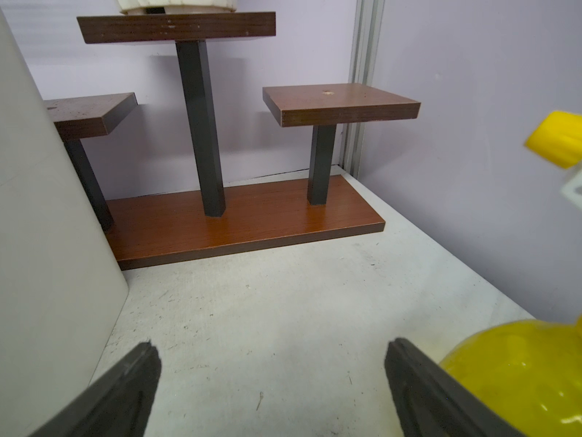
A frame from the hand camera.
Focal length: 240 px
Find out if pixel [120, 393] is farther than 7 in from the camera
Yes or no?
no

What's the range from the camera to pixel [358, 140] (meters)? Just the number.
0.495

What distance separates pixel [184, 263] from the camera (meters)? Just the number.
0.297

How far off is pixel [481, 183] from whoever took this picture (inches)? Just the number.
12.1

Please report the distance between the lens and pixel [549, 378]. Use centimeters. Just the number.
10.9

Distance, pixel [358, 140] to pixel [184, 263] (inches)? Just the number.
15.2

